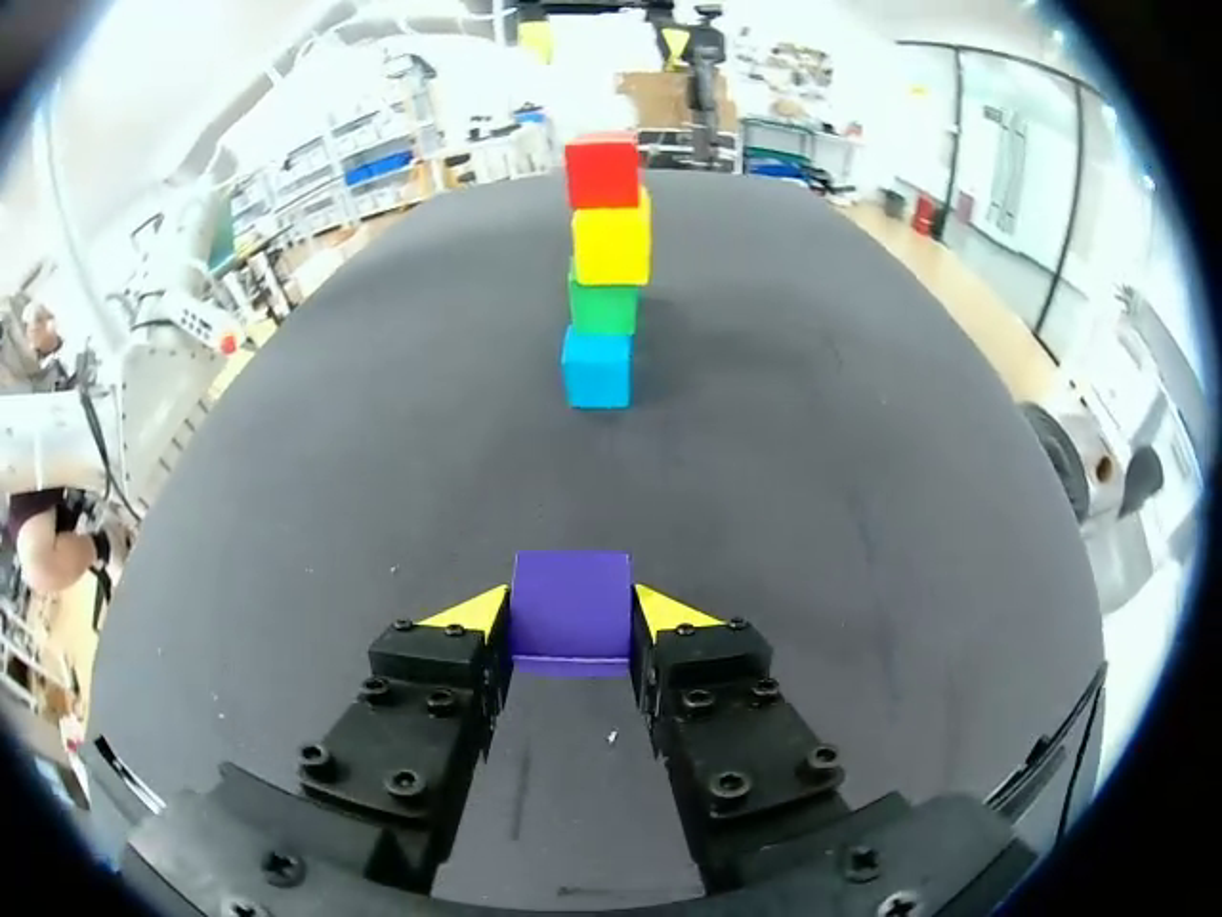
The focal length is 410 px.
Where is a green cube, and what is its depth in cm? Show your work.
Pixel: (604, 310)
Edges: (570, 301), (637, 304)
Apparent span = sqrt((637 - 570)^2 + (304 - 301)^2) = 67 px
Physical span ≈ 3.1 cm
Distance = focal length * physical span / apparent span = 410 * 3.1 / 67 = 19.0 cm
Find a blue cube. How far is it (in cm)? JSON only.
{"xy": [596, 362], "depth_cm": 18.1}
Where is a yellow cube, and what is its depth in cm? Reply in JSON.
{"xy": [613, 239], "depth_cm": 15.0}
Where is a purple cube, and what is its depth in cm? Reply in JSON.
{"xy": [569, 597], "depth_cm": 9.4}
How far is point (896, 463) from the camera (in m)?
0.157
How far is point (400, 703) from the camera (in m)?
0.057
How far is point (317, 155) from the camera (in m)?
2.872
